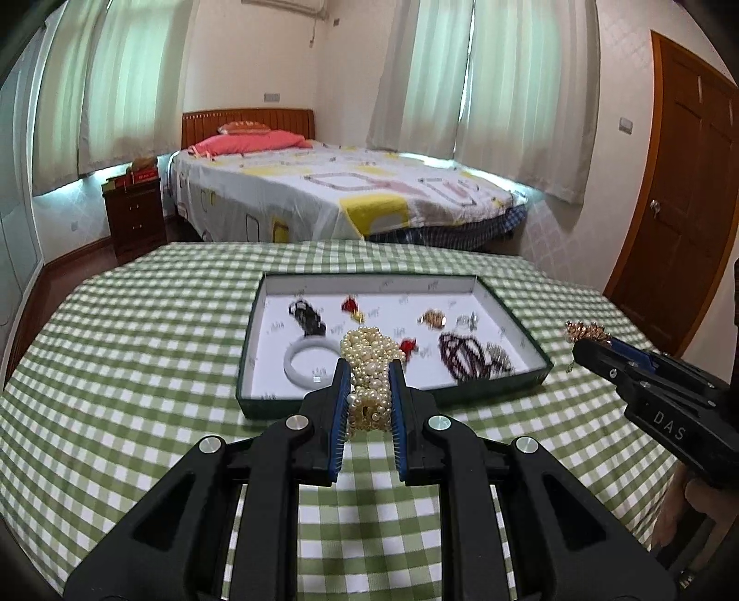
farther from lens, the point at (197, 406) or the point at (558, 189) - the point at (558, 189)
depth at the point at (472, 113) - 1.47 metres
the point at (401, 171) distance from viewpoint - 1.22 metres
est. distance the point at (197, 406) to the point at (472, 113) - 1.98 metres
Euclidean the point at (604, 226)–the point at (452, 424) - 1.86 metres
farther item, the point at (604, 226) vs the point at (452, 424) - the point at (604, 226)
